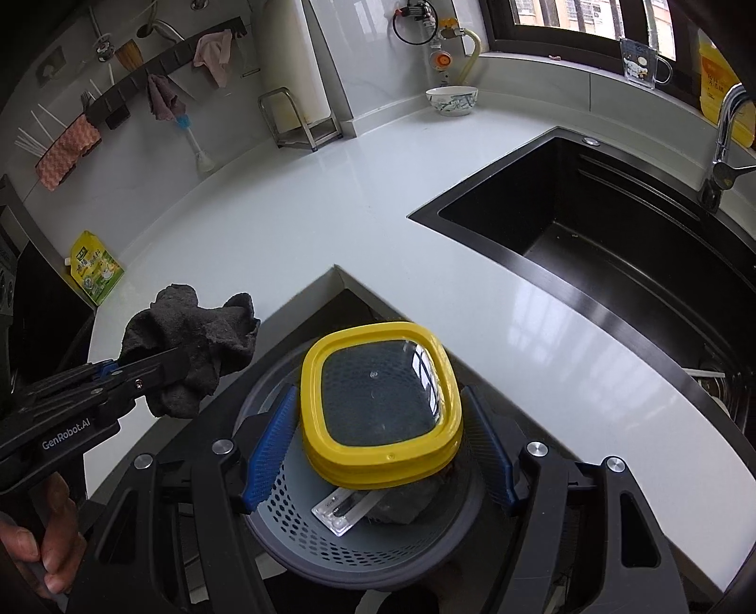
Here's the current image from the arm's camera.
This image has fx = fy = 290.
Query: Would a 8 centimeters slot accommodate the yellow lid widthwise?
Result: yes
Query: For this photo, is the bin or the yellow lid closer to the camera?
Result: The yellow lid sits closer.
Query: Next, the distance between the bin located at (x=360, y=543) and the yellow lid located at (x=381, y=407). Roughly is fine.
Result: Just about 30 centimeters.
